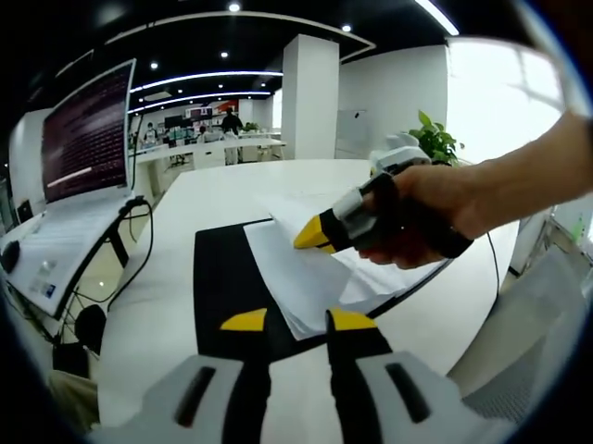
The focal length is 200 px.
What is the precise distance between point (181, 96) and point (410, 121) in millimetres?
6636

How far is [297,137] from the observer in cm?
276.9

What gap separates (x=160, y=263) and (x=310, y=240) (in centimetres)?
29.1

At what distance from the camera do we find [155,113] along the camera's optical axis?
183.39 inches

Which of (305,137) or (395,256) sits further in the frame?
(305,137)

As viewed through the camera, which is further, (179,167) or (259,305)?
(179,167)

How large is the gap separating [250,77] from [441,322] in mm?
6918

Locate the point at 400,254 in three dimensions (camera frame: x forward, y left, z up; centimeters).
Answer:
(17.6, -10.3, -3.3)

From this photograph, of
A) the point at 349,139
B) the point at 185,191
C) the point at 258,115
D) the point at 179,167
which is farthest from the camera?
the point at 258,115

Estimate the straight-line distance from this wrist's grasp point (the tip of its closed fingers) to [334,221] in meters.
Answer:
0.111

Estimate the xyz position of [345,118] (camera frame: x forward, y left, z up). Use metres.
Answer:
(3.360, -0.910, 2.016)

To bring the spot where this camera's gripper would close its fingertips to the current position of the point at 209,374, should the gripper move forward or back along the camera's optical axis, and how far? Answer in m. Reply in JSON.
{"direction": "back", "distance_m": 0.066}

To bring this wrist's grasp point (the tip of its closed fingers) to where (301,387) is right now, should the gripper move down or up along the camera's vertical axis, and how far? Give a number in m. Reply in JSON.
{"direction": "down", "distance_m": 0.109}

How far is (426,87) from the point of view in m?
1.803

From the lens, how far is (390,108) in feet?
8.193

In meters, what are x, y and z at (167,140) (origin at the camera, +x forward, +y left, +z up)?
(4.460, 3.911, 2.434)

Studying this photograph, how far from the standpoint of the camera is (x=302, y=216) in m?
0.461

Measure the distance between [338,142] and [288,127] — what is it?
131.2cm

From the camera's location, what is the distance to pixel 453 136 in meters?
1.710

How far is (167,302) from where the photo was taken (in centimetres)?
22.4

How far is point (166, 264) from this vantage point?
0.973 feet

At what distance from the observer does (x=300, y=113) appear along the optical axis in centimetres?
259.6

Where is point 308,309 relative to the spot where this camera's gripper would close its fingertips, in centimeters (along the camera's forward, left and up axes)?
(12.0, -0.9, -5.6)

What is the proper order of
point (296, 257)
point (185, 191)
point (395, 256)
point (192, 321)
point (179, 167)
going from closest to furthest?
1. point (395, 256)
2. point (192, 321)
3. point (296, 257)
4. point (185, 191)
5. point (179, 167)

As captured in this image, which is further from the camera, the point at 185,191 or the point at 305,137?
the point at 305,137

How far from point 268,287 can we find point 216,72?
5452mm

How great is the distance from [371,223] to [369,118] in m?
3.516
